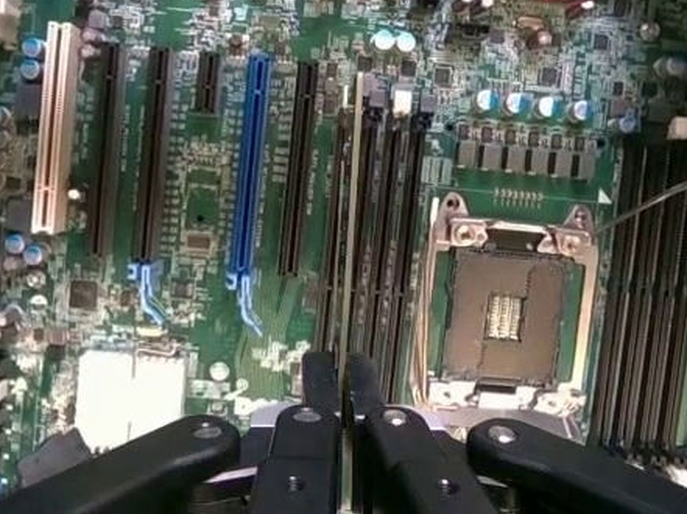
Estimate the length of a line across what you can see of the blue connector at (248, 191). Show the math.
Real size ~ 10.7 cm
Endpoints: (243, 321), (254, 54)
Apparent size = sqrt((254 - 243)**2 + (321 - 54)**2) = 267 px
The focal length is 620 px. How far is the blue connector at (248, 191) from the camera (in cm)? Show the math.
Distance from the camera = focal length * real size / apparent size = 620 * 10.7 / 267 = 24.8 cm
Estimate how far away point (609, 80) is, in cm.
26.1
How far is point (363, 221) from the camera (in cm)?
25.8
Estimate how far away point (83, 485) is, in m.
0.086
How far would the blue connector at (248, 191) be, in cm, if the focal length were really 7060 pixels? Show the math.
Distance from the camera = focal length * real size / apparent size = 7060 * 10.7 / 267 = 282.9 cm
